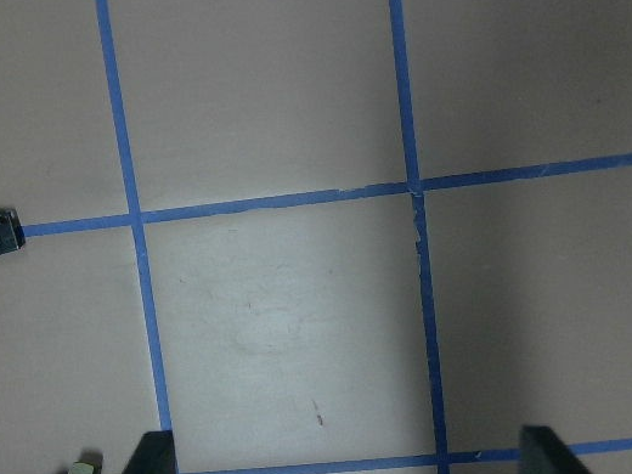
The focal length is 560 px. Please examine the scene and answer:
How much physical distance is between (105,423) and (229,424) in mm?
114

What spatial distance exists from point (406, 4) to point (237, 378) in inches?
13.62

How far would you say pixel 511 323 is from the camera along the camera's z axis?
481mm

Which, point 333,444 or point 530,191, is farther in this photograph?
point 333,444

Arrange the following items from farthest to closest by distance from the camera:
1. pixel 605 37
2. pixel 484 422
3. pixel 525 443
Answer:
pixel 484 422 > pixel 605 37 > pixel 525 443

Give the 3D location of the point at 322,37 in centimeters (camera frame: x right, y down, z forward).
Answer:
(0.5, -16.3, 46.1)

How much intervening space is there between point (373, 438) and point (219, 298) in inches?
7.21

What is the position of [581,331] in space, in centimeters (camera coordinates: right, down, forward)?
(22.3, 7.9, 47.9)

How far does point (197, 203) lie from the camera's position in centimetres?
48.1

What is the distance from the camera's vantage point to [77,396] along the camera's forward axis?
50.6 centimetres

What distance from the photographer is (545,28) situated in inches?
17.84

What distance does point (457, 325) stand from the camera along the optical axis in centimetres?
48.3

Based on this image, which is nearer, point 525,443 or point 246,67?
point 525,443

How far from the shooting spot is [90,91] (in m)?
0.474

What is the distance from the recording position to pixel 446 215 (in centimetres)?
47.3

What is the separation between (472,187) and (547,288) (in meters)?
0.106

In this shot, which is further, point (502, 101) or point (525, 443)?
point (502, 101)

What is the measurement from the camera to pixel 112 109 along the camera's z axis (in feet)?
1.559

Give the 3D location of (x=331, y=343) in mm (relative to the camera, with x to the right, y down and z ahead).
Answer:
(13, 92, 490)

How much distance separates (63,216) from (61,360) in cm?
13.0

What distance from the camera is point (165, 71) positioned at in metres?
0.470

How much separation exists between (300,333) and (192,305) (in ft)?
0.321

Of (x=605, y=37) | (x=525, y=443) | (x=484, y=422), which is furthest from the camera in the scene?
(x=484, y=422)
